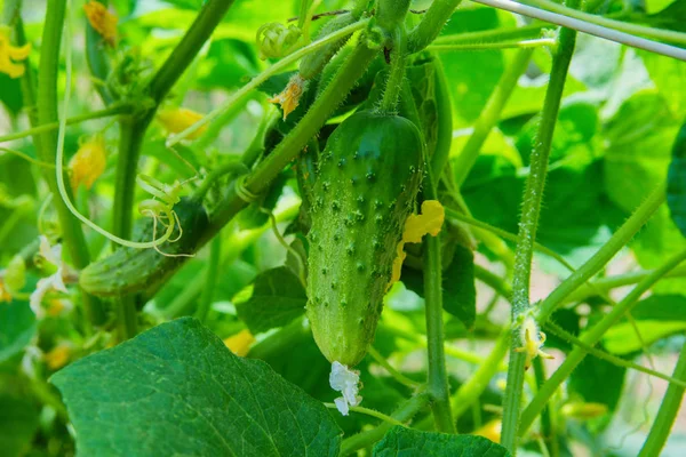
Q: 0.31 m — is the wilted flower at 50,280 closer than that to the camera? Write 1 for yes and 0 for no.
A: 0
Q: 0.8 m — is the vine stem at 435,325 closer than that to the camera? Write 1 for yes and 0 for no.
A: 1
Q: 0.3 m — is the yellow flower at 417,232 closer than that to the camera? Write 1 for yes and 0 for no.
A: 0
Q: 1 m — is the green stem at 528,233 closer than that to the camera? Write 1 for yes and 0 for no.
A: 1
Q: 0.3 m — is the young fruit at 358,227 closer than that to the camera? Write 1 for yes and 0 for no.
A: 0
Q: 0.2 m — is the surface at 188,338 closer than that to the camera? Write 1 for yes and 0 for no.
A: 0
